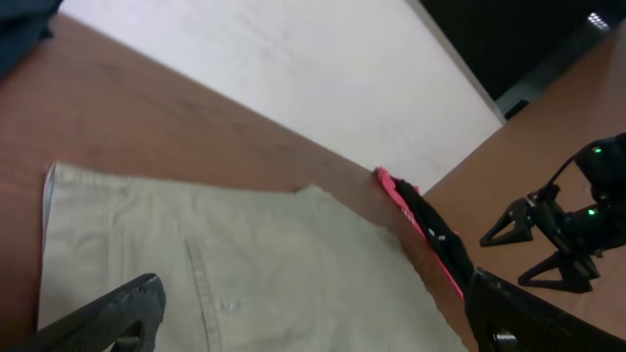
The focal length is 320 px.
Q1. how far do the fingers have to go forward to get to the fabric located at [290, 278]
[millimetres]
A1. 215 millimetres

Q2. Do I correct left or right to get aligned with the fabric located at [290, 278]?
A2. Left

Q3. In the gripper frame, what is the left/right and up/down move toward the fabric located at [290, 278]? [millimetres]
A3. 30 millimetres left, 203 millimetres down

